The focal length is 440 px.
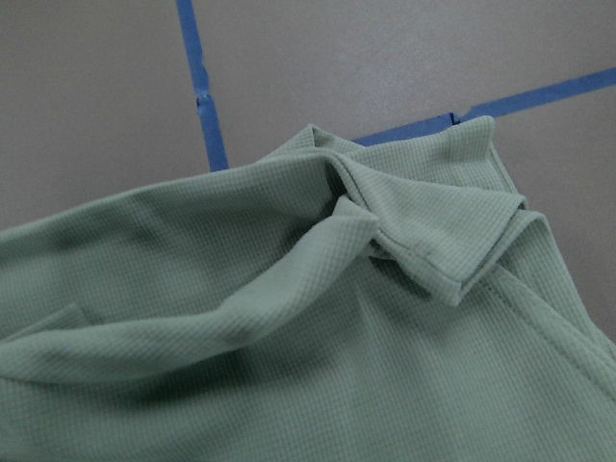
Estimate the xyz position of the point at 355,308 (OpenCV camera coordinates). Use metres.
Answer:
(0.020, 0.034, 0.194)

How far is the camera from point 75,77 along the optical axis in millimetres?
271

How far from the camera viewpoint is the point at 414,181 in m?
0.198

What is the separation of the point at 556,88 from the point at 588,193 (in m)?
0.061

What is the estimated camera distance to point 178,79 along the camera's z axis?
262 mm

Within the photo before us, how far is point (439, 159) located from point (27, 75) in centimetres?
25.3

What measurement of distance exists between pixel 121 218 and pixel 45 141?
8.9 cm

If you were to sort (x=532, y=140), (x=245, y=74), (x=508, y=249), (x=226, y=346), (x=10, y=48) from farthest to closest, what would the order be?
(x=10, y=48) → (x=245, y=74) → (x=532, y=140) → (x=508, y=249) → (x=226, y=346)

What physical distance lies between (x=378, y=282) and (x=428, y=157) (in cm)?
6.9

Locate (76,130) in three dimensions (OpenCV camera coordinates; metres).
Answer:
(-0.134, -0.057, 0.255)

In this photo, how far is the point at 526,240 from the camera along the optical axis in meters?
0.194

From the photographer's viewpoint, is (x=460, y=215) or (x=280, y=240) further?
(x=280, y=240)

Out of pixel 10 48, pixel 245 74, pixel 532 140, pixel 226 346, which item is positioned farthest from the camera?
pixel 10 48

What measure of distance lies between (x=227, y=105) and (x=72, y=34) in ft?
0.408

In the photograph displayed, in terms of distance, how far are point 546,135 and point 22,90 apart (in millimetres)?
301

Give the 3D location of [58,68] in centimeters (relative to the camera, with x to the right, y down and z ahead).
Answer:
(-15.6, -10.0, 27.5)

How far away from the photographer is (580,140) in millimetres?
221

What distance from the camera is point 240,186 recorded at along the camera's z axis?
200 millimetres

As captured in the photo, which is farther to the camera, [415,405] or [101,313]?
[101,313]

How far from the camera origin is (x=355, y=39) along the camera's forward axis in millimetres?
259

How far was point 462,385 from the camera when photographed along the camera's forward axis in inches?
7.23

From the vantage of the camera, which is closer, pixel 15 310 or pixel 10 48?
pixel 15 310

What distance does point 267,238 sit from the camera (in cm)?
20.8
